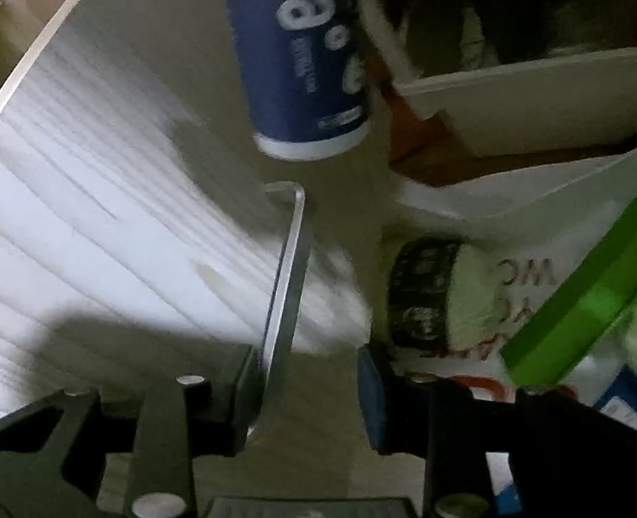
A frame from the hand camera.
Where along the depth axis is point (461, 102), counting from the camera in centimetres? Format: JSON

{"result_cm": 32.6}

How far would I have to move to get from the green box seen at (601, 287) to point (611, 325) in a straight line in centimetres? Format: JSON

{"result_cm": 2.3}

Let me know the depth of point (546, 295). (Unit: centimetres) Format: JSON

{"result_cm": 33.4}

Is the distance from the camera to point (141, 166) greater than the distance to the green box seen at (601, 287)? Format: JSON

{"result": false}

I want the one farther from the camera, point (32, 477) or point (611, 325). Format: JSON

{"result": "point (611, 325)"}

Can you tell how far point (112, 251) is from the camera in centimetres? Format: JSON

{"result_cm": 13.0}

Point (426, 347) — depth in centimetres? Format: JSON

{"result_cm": 33.1}

